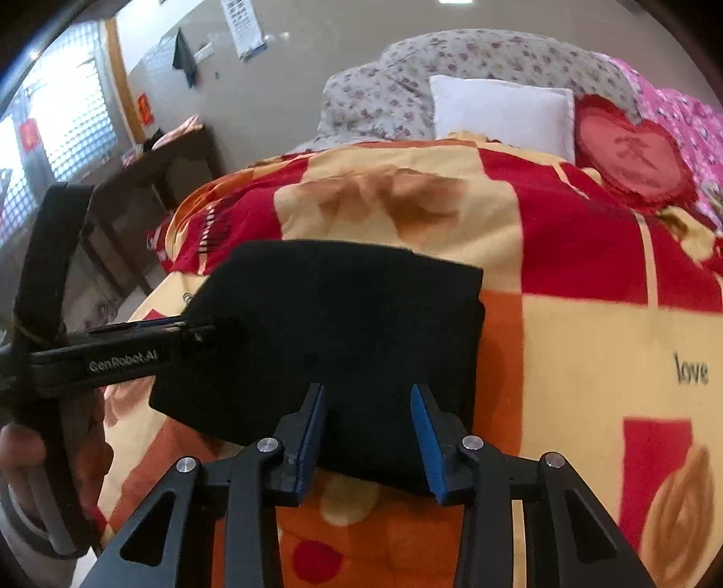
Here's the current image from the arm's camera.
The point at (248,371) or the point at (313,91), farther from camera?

point at (313,91)

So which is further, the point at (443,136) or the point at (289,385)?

point at (443,136)

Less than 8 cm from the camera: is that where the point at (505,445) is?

no

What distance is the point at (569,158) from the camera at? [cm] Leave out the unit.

46.6

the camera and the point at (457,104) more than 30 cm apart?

yes

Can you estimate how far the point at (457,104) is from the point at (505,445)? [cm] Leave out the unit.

75.3

